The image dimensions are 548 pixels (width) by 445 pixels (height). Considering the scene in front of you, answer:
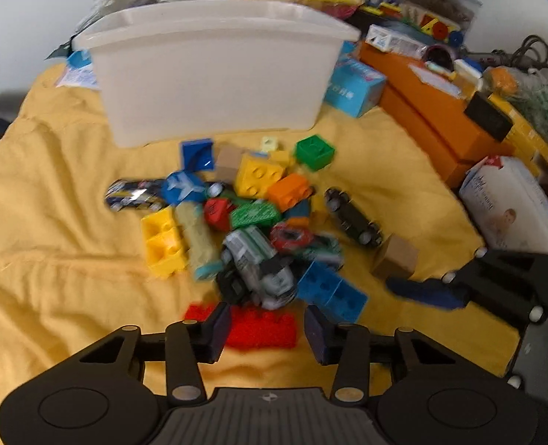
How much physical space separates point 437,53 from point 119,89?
0.558 metres

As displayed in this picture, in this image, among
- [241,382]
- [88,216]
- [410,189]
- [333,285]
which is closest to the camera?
[241,382]

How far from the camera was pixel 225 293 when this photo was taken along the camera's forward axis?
0.596 ft

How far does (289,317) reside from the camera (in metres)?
0.172

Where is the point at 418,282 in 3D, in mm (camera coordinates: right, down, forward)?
(92, 36, 153)

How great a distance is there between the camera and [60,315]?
15.1 cm

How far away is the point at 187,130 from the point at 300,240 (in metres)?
0.181

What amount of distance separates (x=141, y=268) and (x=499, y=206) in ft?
1.303

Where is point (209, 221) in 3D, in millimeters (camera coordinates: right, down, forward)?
(-51, -1, 213)

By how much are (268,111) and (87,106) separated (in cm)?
26.4

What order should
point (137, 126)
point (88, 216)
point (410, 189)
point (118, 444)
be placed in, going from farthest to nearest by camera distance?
1. point (410, 189)
2. point (137, 126)
3. point (88, 216)
4. point (118, 444)

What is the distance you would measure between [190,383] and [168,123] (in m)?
0.268

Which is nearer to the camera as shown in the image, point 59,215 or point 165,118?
point 59,215

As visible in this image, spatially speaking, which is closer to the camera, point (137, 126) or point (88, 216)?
point (88, 216)

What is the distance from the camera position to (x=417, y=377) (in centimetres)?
5.9

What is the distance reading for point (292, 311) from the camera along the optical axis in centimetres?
19.1

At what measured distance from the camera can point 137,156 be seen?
0.265 meters

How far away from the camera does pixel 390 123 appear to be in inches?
15.04

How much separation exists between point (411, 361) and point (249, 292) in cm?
12.8

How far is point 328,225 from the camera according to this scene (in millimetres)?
244

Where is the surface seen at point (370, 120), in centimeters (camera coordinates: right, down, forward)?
(14.6, -15.8, 38.2)

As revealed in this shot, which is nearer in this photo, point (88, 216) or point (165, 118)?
point (88, 216)

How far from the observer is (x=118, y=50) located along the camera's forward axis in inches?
6.92
